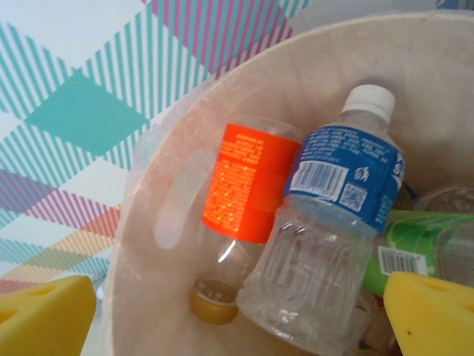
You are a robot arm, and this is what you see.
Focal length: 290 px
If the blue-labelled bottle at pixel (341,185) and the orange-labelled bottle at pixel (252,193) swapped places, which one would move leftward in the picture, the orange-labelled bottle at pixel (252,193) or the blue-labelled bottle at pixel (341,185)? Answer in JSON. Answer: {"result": "the blue-labelled bottle"}
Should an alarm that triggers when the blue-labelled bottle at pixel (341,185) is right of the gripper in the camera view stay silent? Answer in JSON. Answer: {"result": "no"}
